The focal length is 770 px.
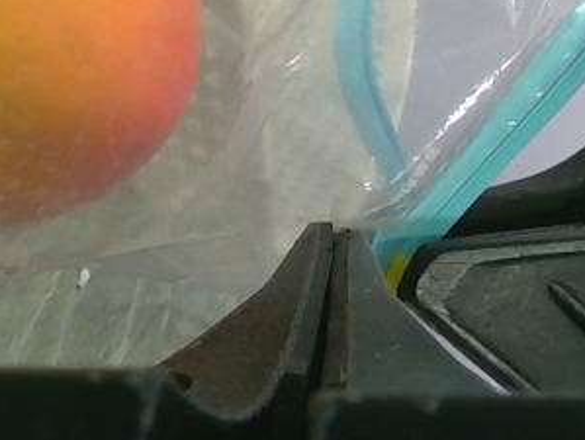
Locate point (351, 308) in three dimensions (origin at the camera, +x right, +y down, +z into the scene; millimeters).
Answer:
(8, 11, 101)

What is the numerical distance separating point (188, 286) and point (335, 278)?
0.321 m

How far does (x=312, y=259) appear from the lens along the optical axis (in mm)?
124

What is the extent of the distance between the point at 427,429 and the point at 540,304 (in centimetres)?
13.8

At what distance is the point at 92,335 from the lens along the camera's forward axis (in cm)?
35.1

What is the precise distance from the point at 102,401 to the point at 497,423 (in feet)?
0.056

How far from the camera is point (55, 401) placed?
0.114 feet

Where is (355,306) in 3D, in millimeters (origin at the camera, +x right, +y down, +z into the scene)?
(8, 11, 102)

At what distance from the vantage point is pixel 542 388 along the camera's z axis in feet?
0.538

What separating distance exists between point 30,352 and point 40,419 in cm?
29.6

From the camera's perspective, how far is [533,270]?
159 mm

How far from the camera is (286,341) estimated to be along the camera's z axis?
0.091m

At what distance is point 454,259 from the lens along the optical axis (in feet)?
0.496

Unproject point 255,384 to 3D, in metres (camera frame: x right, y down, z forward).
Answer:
(-0.003, 0.016, 0.077)

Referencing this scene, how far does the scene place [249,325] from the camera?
0.097 meters

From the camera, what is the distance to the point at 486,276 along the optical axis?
0.507 ft
